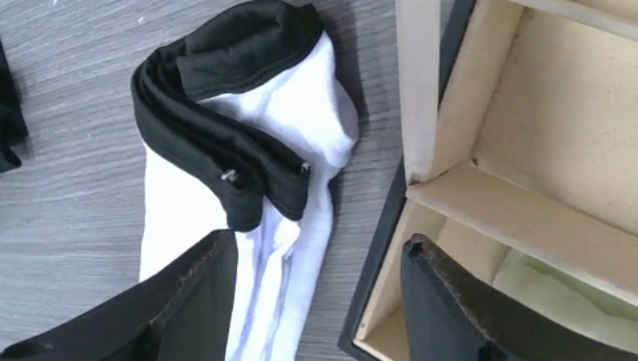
**Question:** Does the gap between the lens and the spot at <321, 179> exceed 400 millimeters?
**Answer:** No

**Question:** Is the spot at <128, 56> less than 370 millimeters from the camera?
**Answer:** Yes

**Question:** how far between the spot at <128, 56> and the spot at <450, 185>
Measure in mm. Roughly is fine.
**Answer:** 188 millimeters

**Question:** If you stretched a string from the spot at <123, 224> straight to the spot at <321, 179>, how long would it be, in mm? Roughly is fine.
**Answer:** 146 millimeters

**Question:** Range to the spot at <123, 224>, in mm? Roughly is fine.
**Answer:** 318 millimeters

**Question:** Is the distance from the camera to the spot at <27, 180> greater than the distance to the spot at <504, 11>?
**Answer:** Yes

**Question:** Tell me the distance from the viewpoint to the spot at <514, 19>. Measure in mm. Roughly is fine.
**Answer:** 175 millimeters

